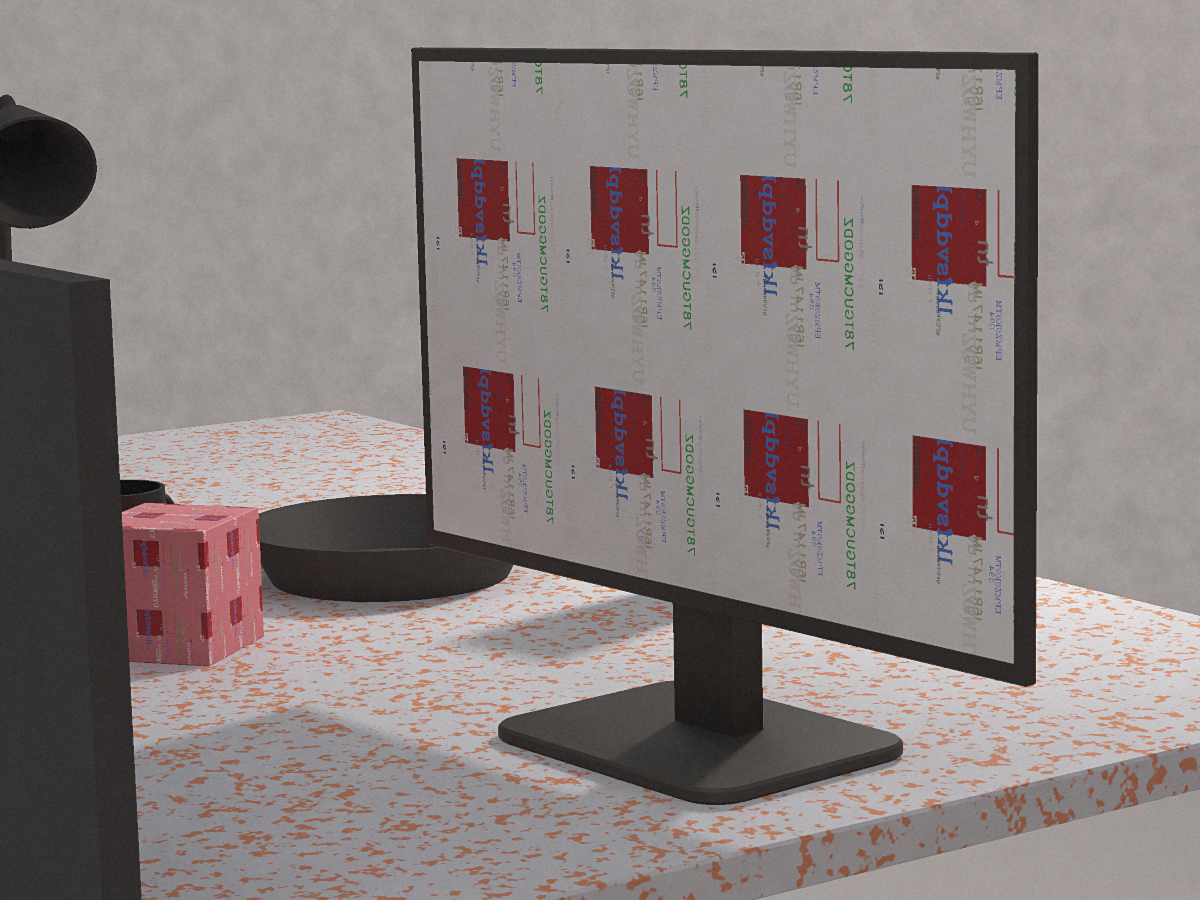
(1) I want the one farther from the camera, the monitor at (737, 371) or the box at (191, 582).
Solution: The more distant is the box.
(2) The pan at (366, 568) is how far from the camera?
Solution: The camera is 7.0 feet from the pan at (366, 568).
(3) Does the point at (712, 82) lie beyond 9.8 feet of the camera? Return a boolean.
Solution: false
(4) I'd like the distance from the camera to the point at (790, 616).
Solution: 5.4 feet, roughly.
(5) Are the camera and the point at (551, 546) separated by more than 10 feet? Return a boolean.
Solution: false
